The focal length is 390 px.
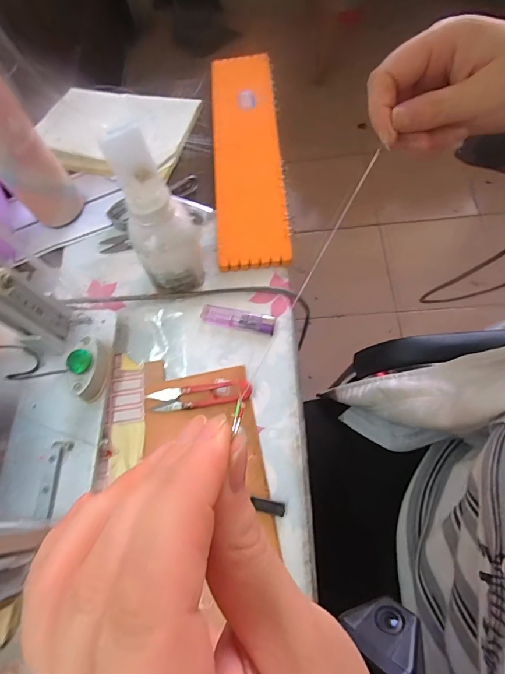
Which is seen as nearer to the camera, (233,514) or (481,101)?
(233,514)

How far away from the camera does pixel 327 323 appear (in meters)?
1.108

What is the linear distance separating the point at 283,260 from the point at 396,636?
32.4 centimetres

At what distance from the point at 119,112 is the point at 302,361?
0.750 metres

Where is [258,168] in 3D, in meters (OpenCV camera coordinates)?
(0.007, -0.205, 0.462)

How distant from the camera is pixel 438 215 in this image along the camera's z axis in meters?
1.199

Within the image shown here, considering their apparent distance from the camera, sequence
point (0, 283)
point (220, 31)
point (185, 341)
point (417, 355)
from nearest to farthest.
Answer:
point (0, 283), point (185, 341), point (417, 355), point (220, 31)

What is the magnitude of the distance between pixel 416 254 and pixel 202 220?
0.984 m

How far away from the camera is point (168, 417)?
37.1 cm

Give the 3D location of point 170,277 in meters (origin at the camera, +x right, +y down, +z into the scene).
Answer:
(-0.084, -0.061, 0.389)

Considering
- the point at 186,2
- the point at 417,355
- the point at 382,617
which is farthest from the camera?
the point at 186,2

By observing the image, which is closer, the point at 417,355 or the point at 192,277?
the point at 192,277

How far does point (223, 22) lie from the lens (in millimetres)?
1501

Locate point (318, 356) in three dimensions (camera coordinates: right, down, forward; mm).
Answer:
(183, 53, 1079)

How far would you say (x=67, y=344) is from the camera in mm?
387

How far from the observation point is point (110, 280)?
1.436 ft

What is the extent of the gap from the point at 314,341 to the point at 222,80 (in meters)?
0.718

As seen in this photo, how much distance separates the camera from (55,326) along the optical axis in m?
0.380

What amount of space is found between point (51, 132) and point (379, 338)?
902 millimetres

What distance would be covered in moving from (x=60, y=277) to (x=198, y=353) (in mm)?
197

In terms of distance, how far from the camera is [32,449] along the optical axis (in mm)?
355

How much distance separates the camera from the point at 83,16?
1297mm

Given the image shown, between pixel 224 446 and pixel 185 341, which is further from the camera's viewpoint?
pixel 185 341
